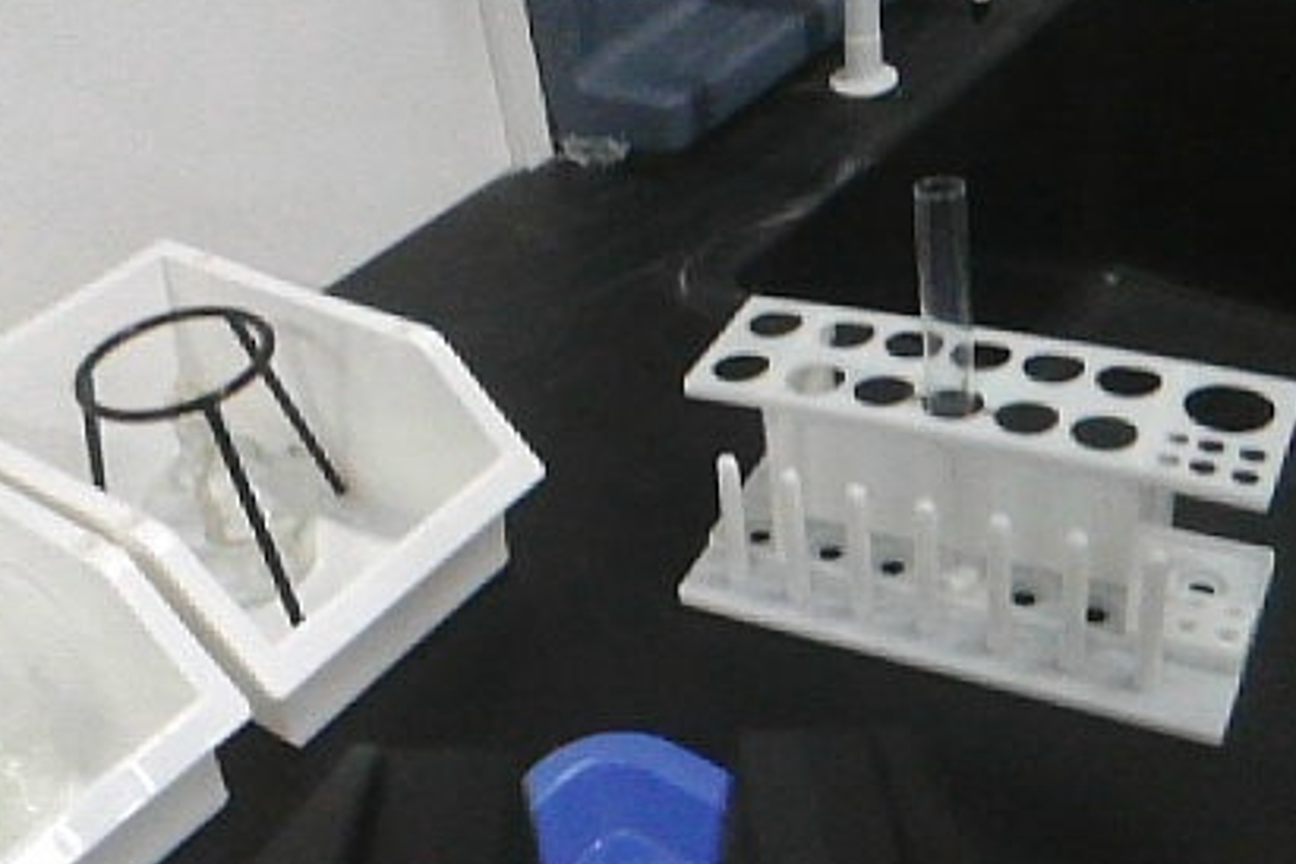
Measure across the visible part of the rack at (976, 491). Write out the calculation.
True size ≈ 13.7 cm
Edge pixels: (943, 670), (1006, 332)
Apparent size = sqrt((1006 - 943)^2 + (670 - 332)^2) = 344 px
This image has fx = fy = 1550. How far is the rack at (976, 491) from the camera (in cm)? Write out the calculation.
Depth = focal length * true size / apparent size = 1550 * 13.7 / 344 = 61.7 cm
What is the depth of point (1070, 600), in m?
0.583
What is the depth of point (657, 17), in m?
1.047
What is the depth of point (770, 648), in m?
0.641
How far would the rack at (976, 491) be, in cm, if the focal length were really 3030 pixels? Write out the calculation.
Depth = focal length * true size / apparent size = 3030 * 13.7 / 344 = 120.7 cm
